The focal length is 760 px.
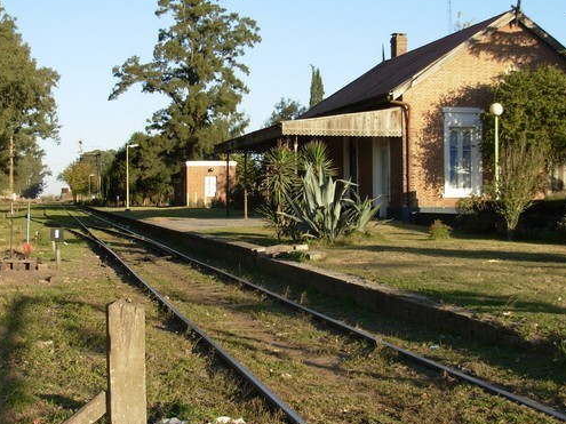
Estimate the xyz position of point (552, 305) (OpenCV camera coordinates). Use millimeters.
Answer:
(3100, 1077, 8720)

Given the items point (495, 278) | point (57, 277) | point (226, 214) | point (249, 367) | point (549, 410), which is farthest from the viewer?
point (226, 214)

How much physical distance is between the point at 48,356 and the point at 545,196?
61.6 feet

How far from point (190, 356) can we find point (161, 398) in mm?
1657

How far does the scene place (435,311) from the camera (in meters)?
9.04

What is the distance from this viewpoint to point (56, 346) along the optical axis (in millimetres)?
8450

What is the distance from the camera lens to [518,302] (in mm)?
9060

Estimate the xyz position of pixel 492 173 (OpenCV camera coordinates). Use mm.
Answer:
(6817, -1266, 24811)

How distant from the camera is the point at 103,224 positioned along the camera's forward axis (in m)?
39.8

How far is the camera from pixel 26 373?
285 inches

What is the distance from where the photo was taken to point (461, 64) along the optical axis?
25.1m

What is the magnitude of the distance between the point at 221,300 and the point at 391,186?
13.8 meters

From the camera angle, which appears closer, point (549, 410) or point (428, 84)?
point (549, 410)

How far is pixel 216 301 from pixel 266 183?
7.00 metres

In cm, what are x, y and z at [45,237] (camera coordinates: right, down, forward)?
(-850, 90, 2740)

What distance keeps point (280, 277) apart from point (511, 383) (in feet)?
28.7

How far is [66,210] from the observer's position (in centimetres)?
6813

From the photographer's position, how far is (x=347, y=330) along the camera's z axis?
29.7 feet

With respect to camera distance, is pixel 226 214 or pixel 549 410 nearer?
pixel 549 410

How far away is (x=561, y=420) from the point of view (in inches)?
213

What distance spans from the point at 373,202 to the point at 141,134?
148 ft

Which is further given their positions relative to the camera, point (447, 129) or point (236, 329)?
point (447, 129)

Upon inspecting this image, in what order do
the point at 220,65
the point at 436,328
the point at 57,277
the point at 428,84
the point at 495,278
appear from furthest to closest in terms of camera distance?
the point at 220,65
the point at 428,84
the point at 57,277
the point at 495,278
the point at 436,328
